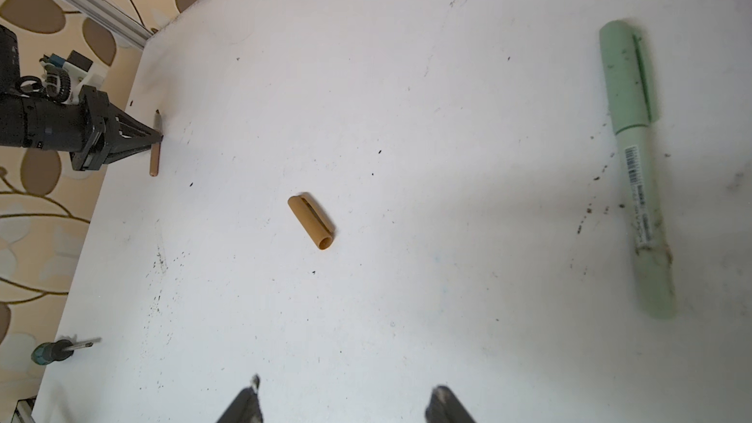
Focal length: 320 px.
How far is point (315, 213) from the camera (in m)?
0.27
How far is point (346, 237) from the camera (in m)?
0.25
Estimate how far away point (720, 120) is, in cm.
14.3
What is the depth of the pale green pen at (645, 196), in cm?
14.8
